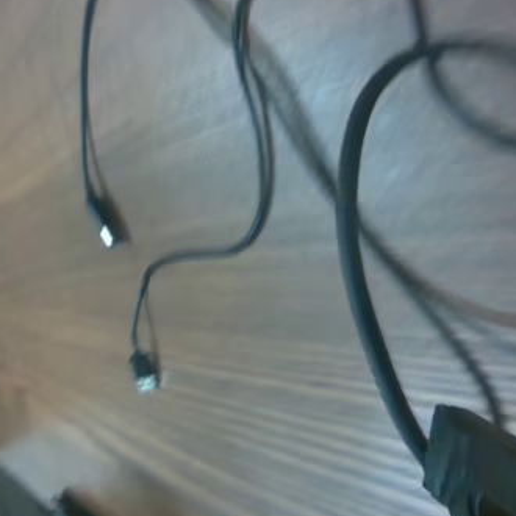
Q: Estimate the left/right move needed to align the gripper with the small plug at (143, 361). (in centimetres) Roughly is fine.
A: Left 4 centimetres.
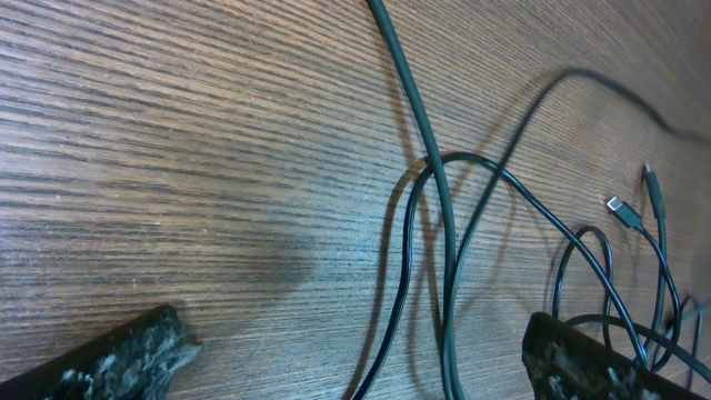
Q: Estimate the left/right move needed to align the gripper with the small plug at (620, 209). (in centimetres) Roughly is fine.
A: Right 18 centimetres.
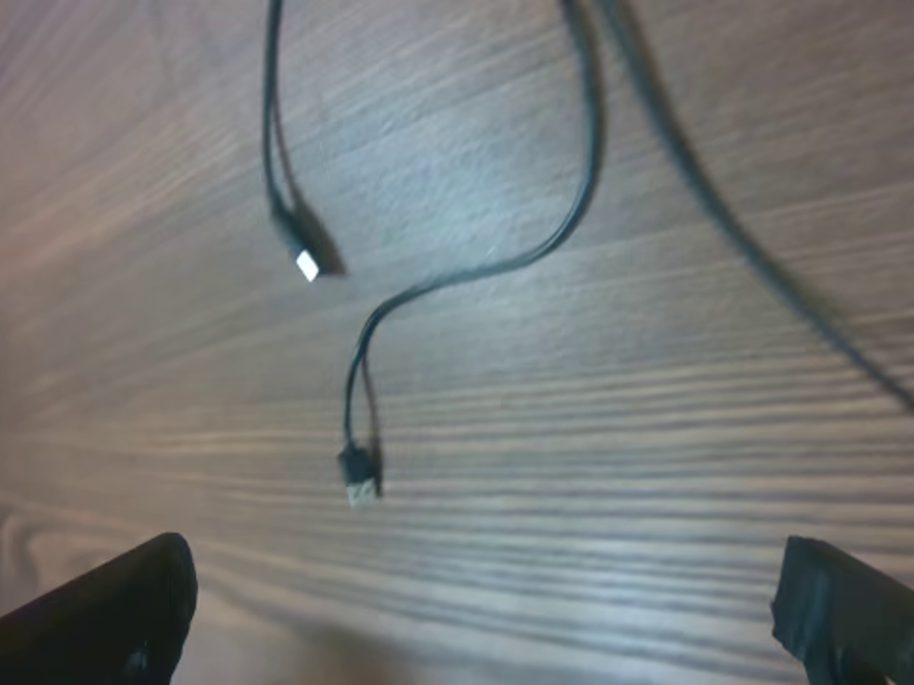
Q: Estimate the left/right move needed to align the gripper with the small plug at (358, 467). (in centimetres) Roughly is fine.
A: Left 7 centimetres.
